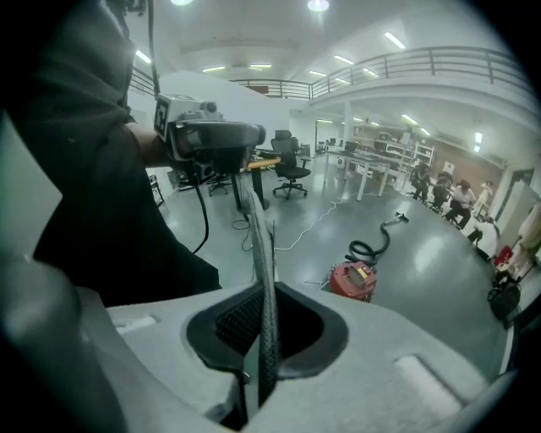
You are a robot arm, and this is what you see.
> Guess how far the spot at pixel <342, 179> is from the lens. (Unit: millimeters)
2943 mm
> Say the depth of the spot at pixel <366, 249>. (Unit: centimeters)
113.8 cm
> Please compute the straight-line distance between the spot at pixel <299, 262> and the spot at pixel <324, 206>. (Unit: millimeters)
1129 mm
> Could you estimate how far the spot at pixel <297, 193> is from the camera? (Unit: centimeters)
236.2 cm
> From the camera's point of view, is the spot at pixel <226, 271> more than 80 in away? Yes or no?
no
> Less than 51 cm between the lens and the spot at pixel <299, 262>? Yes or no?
no
